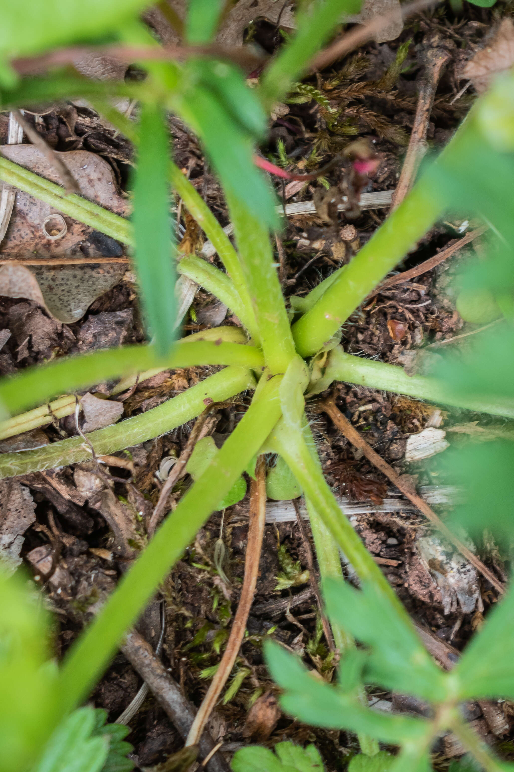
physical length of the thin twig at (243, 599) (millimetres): 49
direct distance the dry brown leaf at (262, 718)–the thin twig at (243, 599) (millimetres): 20
